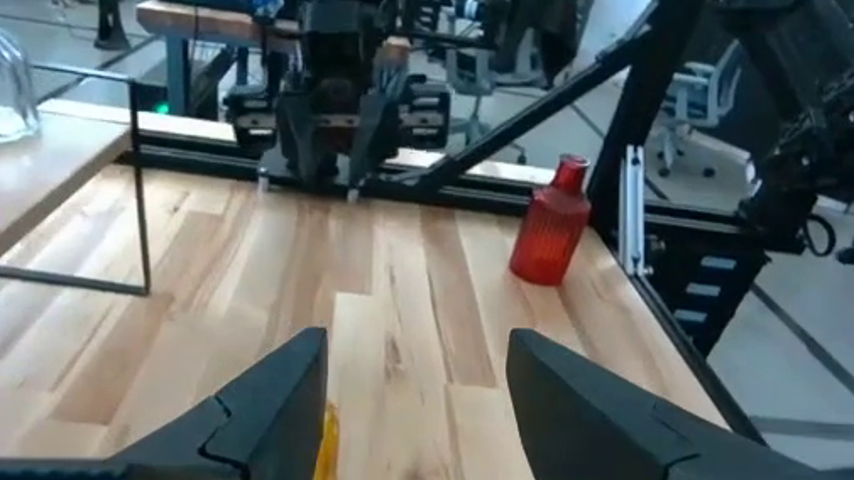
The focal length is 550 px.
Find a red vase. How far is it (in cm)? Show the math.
Position in the image: (558, 213)
Opposite edges: (528, 282), (582, 160)
Span in pixels = √((582 - 528)² + (282 - 160)²) = 133 px
Actual span ≈ 13.2 cm
Depth = focal length × actual span / span in pixels = 550 × 13.2 / 133 = 54.6 cm
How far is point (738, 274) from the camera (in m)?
0.718
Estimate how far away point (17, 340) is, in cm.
39.3
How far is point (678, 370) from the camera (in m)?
0.475
